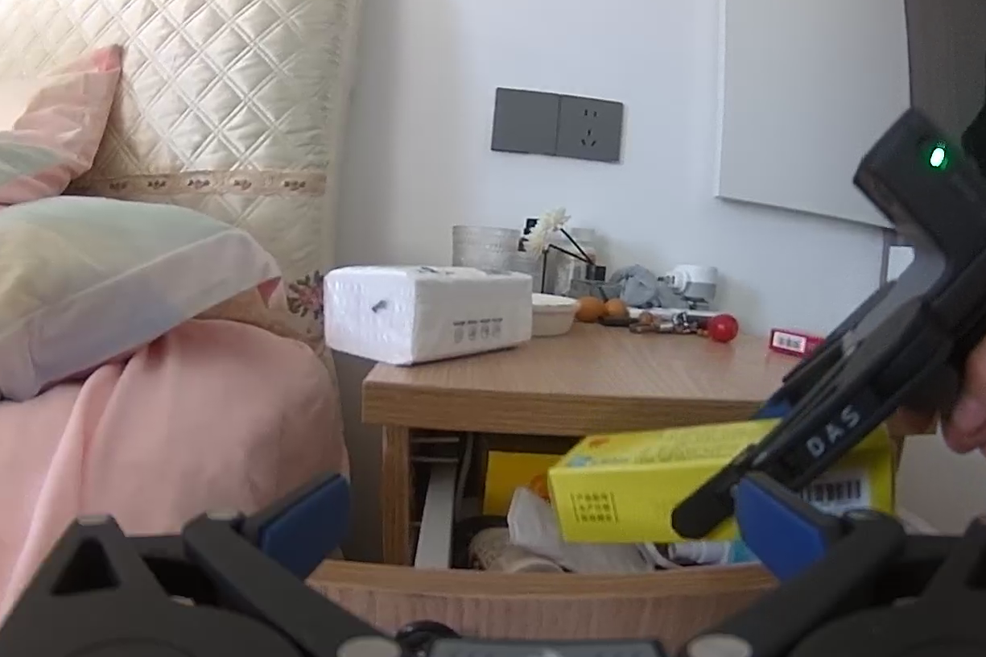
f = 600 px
From the camera's view, which of the two is not the rightmost: the white tissue pack or the red ball?
=> the white tissue pack
Counting the red ball and the white tissue pack, how many lie further right in the image than the white tissue pack: one or none?
=> one
